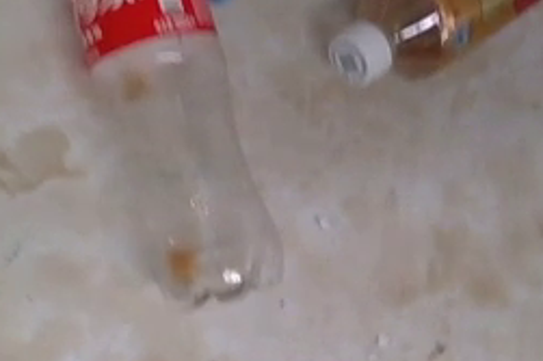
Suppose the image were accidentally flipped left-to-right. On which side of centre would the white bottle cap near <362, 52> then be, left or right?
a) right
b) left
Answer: b) left
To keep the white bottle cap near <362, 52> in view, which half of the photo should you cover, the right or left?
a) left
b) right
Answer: a) left
